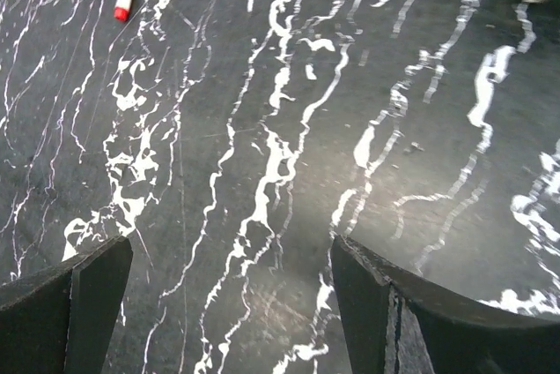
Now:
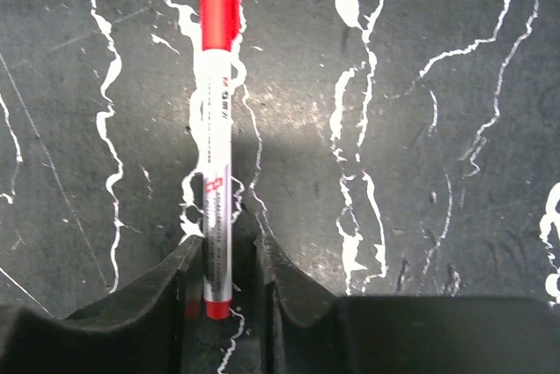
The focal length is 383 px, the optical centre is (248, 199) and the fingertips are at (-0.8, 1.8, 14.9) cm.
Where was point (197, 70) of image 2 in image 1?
[269, 165]
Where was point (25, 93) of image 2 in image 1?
[183, 153]
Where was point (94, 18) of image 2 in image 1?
[227, 127]
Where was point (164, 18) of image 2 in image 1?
[261, 135]
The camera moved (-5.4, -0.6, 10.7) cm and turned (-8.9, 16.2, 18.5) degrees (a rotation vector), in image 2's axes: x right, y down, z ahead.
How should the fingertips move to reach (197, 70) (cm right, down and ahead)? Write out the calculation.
In image 1: (269, 165)
Lens distortion: small
Corrected for the turn = (269, 165) rotated by (8.9, -16.2, -18.5) degrees = (137, 115)
Parallax in x = 137 - 197 = -60 px
Pixels from centre = 137 - 248 = -111 px
Depth = (focal length · move right - pixels from centre · move ahead) / parallax = (383 · (-5.4) - (-111) · 10.7) / (-60) = (-2068.2 - (-1187.7)) / (-60) = -880.5 / (-60) = 14.7 cm
Right of the camera = (x - centre x) · depth / focal length = (197 - 248) · 14.7 / 383 = -2.0 cm
Down from the camera = (y - centre y) · depth / focal length = (70 - 199) · 14.7 / 383 = -5.0 cm
From the fingertips = (right, down, depth) - fingertips = (-2.0, -5.0, 14.7) - (-0.8, 1.8, 14.9) = (-1.2, -6.8, -0.2) cm
Between the fingers? no
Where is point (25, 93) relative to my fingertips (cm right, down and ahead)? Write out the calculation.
In image 1: (183, 153)
Lens distortion: small
Corrected for the turn = (183, 153) rotated by (8.9, -16.2, -18.5) degrees = (37, 129)
Parallax in y = 129 - 93 = 36 px
Pixels from centre = 129 - 199 = -70 px
Depth = (focal length · move down - pixels from centre · move ahead) / parallax = (383 · (-0.6) - (-70) · 10.7) / 36 = (-229.8 - (-749)) / 36 = 519.2 / 36 = 14.4 cm
Right of the camera ≈ -8.5 cm
Down from the camera ≈ -4.1 cm
From the fingertips = (right, down, depth) - fingertips = (-8.5, -4.1, 14.4) - (-0.8, 1.8, 14.9) = (-7.7, -5.9, -0.5) cm
Between the fingers? no
